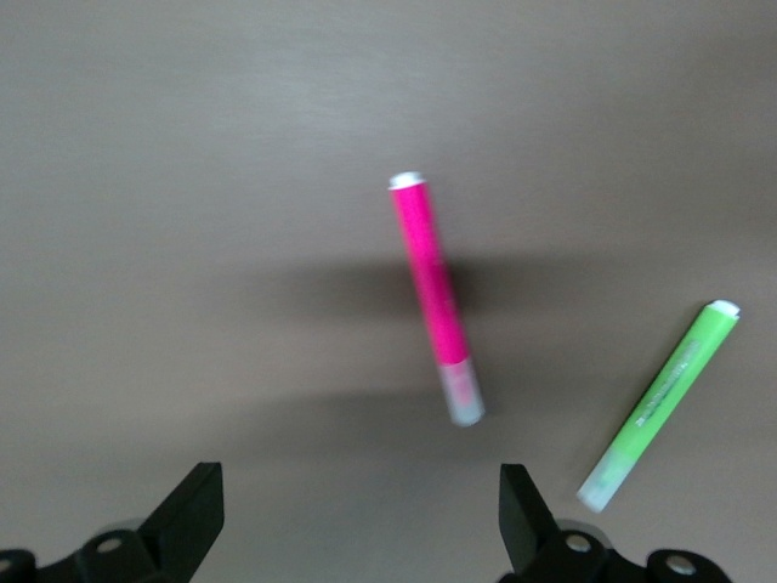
- viewer distance to the pink marker: 22 centimeters.
- the pink marker length estimate: 14 centimeters.
